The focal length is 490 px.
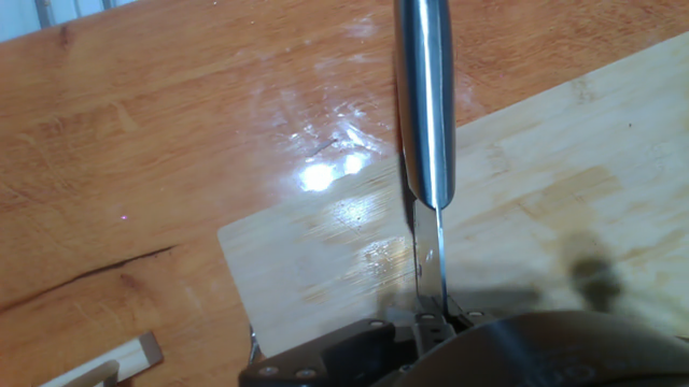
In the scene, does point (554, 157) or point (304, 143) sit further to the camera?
point (304, 143)

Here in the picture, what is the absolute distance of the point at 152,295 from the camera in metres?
0.31

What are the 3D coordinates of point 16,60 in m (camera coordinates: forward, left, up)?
(0.329, 0.226, 0.091)

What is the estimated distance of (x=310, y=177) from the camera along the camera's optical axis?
0.32 metres

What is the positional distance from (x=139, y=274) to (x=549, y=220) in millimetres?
259

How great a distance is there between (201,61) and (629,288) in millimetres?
302

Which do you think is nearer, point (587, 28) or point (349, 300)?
point (349, 300)

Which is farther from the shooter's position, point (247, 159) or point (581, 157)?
point (247, 159)

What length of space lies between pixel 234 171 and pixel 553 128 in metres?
0.20

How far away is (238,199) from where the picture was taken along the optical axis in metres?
0.32

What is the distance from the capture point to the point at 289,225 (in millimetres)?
298

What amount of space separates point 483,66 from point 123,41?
0.24 metres

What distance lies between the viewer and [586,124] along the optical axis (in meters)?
0.30

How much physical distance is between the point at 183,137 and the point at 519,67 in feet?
0.73

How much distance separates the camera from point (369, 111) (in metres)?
0.32

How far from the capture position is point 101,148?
32.2 centimetres

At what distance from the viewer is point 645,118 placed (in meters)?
0.30

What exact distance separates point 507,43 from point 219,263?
23.6 cm

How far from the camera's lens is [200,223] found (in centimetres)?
31.6

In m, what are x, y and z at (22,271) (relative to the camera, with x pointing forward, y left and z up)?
(0.317, 0.214, -0.049)

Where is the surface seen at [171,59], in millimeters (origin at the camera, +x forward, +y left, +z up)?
(326, 120, 91)
